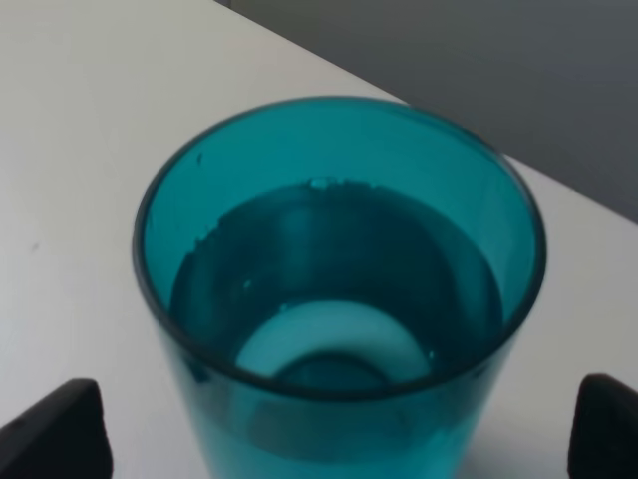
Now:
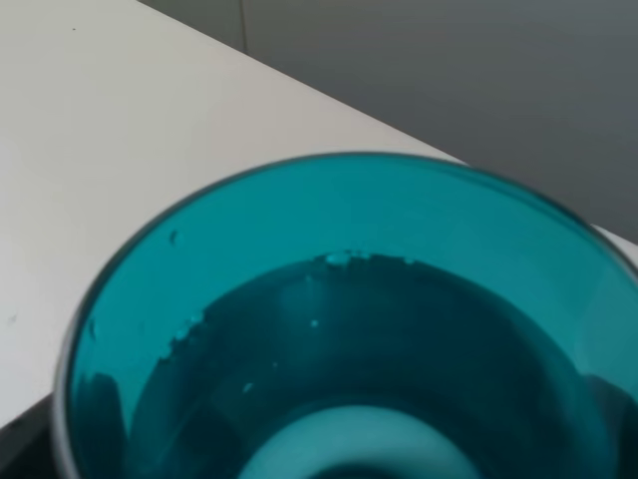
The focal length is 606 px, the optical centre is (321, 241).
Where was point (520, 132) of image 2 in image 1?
[486, 92]
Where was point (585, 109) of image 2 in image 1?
[544, 71]
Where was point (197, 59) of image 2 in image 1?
[188, 17]
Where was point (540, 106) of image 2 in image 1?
[504, 68]
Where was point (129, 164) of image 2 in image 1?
[128, 114]
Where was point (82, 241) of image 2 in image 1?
[91, 182]
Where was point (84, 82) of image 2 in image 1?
[82, 37]
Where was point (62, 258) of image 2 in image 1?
[74, 197]
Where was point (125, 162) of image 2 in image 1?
[125, 112]
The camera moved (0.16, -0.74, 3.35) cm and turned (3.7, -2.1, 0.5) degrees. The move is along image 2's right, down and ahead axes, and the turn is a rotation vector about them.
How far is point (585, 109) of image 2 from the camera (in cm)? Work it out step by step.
In image 1: (544, 71)
Lens distortion: small
With the camera's turn undone = (544, 71) rotated by (-3.7, 2.1, -0.5) degrees = (564, 108)
Shift in x = 564 - 585 = -21 px
Pixels from centre = 564 - 321 = 243 px
Depth = (focal length * move right - pixels from centre * move ahead) / shift = (606 * 0.16 - 243 * 3.35) / (-21) = (96.96 - 814.05) / (-21) = -717.09 / (-21) = 34.1 cm
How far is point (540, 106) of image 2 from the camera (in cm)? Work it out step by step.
In image 1: (504, 68)
Lens distortion: small
With the camera's turn undone = (504, 68) rotated by (-3.7, 2.1, -0.5) degrees = (524, 106)
Shift in x = 524 - 540 = -16 px
Pixels from centre = 524 - 321 = 203 px
Depth = (focal length * move right - pixels from centre * move ahead) / shift = (606 * 0.16 - 203 * 3.35) / (-16) = (96.96 - 680.05) / (-16) = -583.09 / (-16) = 36.4 cm
